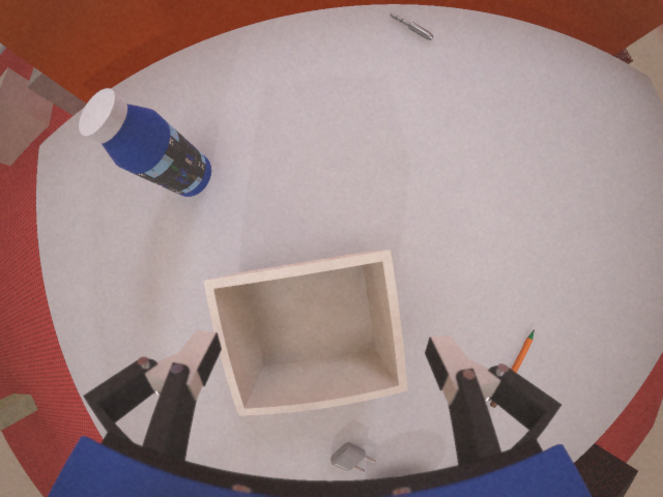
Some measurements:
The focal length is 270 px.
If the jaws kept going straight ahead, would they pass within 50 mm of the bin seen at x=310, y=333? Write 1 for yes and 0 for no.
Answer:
0
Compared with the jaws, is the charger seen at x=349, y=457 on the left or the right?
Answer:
Right.
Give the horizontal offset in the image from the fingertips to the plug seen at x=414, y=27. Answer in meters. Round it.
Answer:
Right: 0.11 m.
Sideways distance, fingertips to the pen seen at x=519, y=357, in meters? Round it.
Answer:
Right: 0.22 m.
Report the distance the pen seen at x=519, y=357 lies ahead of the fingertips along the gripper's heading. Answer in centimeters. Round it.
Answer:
About 9 cm.
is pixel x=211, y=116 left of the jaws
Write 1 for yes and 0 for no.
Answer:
1
